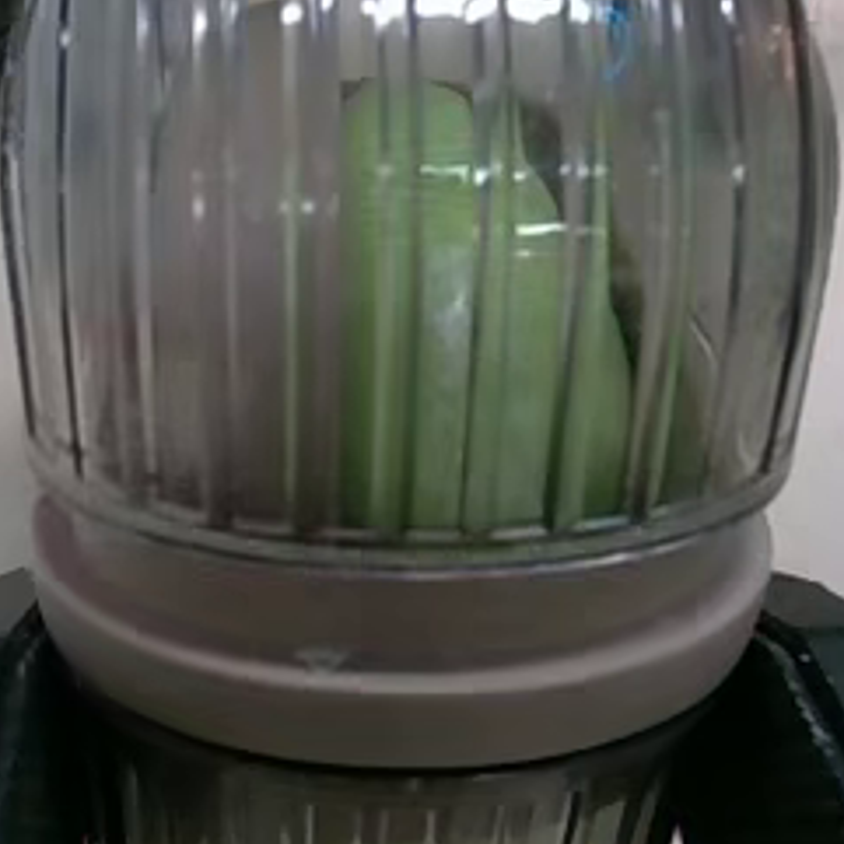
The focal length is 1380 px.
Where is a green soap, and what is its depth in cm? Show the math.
Location: (446, 386)
Edges: (351, 308), (611, 308)
Apparent size = 611 - 351 = 260 px
Physical size ≈ 1.2 cm
Distance from the camera = focal length * physical size / apparent size = 1380 * 1.2 / 260 = 6.4 cm
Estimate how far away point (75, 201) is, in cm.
6.8
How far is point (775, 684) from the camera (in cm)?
7.4
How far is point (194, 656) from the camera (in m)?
0.070
